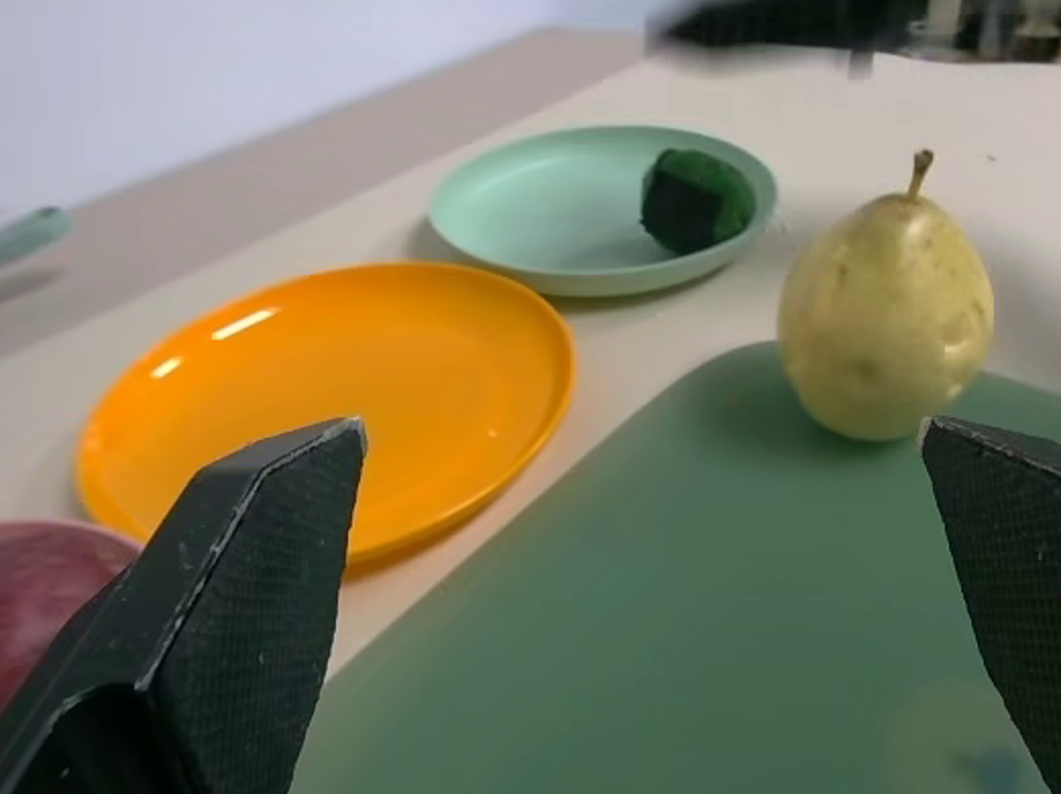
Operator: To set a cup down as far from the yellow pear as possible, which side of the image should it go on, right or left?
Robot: left
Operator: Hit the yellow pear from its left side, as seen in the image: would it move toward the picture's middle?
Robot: no
